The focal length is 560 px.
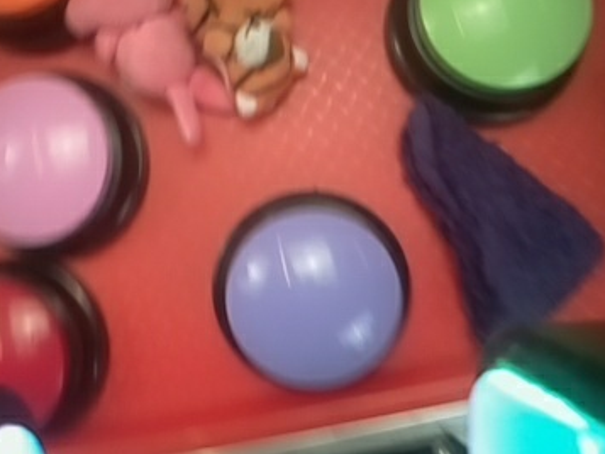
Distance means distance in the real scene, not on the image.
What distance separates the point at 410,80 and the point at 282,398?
15.5 centimetres

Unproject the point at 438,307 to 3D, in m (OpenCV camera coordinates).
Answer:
(0.062, 0.037, 0.258)

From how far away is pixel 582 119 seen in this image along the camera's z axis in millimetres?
262

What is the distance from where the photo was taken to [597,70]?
264mm

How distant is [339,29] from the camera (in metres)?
0.262

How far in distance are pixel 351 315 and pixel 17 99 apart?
0.171m

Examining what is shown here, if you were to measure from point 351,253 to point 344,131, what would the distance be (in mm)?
63

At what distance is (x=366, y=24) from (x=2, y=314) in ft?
0.693

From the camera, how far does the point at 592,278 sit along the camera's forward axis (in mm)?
259

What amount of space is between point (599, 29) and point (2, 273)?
0.980 ft

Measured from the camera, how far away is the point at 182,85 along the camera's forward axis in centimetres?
24.1

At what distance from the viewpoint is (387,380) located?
255mm

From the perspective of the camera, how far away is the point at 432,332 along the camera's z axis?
0.258m

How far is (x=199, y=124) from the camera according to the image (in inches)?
9.47

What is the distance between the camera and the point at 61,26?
0.826 feet

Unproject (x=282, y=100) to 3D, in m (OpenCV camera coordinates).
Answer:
(-0.009, -0.059, 0.261)

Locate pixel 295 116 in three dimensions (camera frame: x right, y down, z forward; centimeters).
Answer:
(-0.3, -5.2, 26.1)

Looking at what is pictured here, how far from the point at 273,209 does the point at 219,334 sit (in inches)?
2.63
